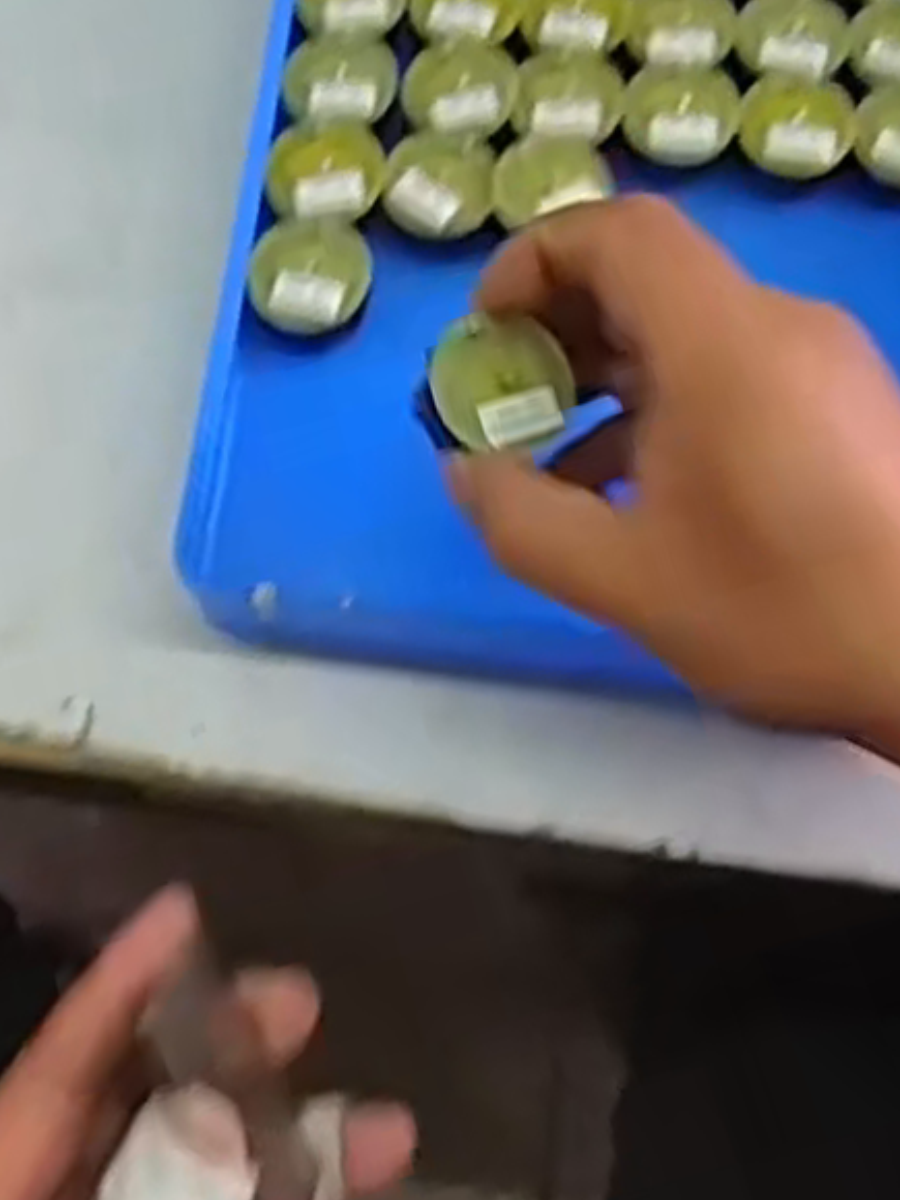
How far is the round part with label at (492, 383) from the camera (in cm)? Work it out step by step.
Edges: (425, 383), (575, 383)
Real size ≈ 3.6 cm
Size in the image = 575 − 425 = 150 px
Focal length ≈ 1510 px
Distance = focal length × real size ÷ size in the image = 1510 × 3.6 ÷ 150 = 36.2 cm
